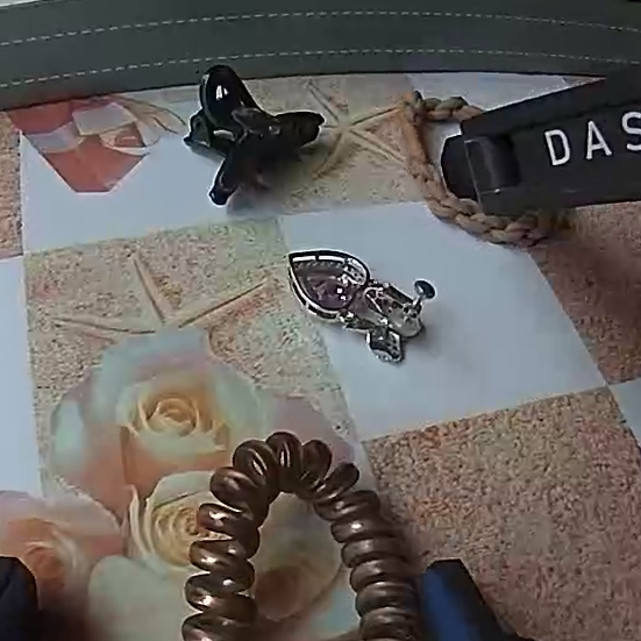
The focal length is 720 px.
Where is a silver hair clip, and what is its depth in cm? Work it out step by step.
Location: (336, 290)
Edge pixels: (290, 280), (422, 327)
Size in pixels = √((422 - 290)² + (327 - 280)²) = 140 px
True size ≈ 3.1 cm
Distance from the camera = focal length × true size / size in pixels = 720 × 3.1 / 140 = 15.9 cm
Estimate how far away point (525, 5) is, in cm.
20.1
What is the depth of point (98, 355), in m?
0.154
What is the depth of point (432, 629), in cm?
10.6
